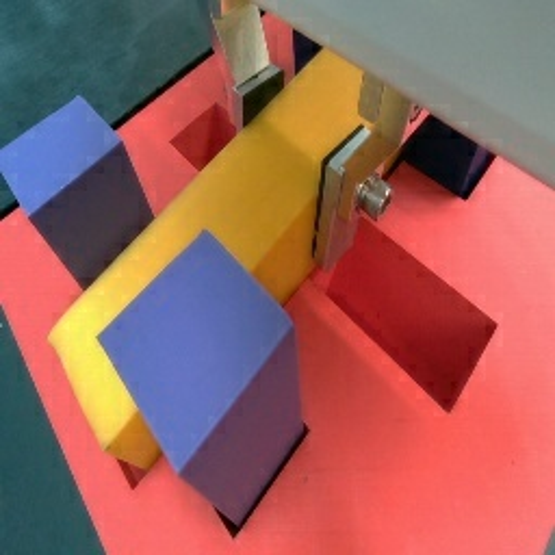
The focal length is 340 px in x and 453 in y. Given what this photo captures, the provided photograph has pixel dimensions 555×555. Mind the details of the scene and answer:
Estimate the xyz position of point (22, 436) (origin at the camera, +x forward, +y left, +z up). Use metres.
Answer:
(0.178, 0.132, -0.063)

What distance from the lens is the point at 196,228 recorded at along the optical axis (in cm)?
10.9

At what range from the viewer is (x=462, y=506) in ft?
0.325

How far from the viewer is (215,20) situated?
0.115 m

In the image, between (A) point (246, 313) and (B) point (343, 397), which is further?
(B) point (343, 397)

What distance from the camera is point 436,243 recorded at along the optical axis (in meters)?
0.140

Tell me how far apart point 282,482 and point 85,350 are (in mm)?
66

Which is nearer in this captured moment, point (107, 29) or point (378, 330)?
point (378, 330)

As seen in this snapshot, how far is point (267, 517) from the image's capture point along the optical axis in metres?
0.103

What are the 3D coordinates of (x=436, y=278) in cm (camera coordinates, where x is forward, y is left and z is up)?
(13.4, -6.6, 0.0)

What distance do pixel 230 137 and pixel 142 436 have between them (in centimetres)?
14.7

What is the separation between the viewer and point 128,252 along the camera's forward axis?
10.7 centimetres

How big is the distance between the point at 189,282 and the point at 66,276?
110mm

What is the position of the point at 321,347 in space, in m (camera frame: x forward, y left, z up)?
(0.125, -0.019, -0.019)

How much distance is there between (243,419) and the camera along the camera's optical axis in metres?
0.067

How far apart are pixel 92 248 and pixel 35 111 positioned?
212 mm

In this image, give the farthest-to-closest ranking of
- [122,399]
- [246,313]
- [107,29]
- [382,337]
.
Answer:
1. [107,29]
2. [382,337]
3. [122,399]
4. [246,313]

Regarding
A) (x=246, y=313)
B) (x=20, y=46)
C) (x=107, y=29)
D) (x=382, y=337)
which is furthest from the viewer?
(x=107, y=29)

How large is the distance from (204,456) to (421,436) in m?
0.078

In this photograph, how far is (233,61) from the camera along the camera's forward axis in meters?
0.124

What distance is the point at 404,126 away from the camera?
0.306 feet

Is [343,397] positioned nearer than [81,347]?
No

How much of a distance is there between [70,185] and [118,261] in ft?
0.069
